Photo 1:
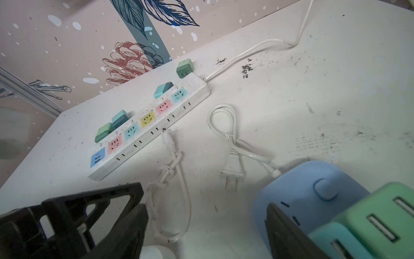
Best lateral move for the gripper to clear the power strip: right.
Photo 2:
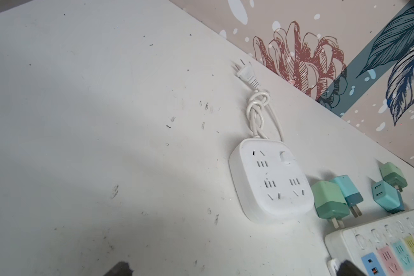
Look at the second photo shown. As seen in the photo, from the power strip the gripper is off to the left.
